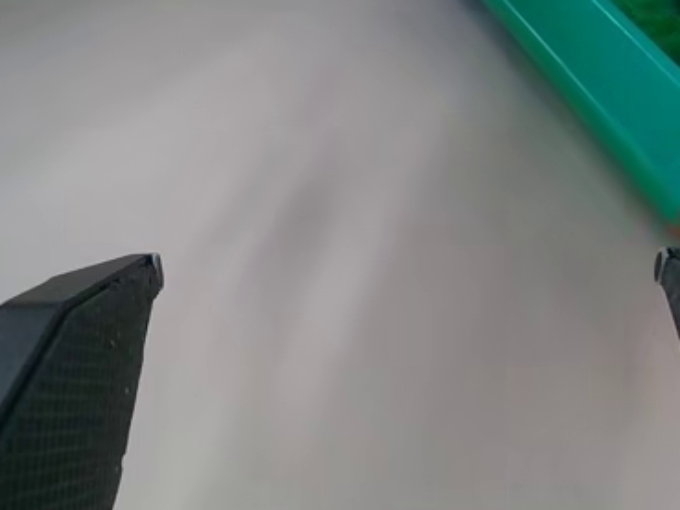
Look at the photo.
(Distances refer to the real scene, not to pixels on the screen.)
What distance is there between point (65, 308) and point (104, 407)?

0.013 meters

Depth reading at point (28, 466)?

0.066 meters

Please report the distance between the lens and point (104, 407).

0.083 meters

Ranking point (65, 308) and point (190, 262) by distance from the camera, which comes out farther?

Point (190, 262)

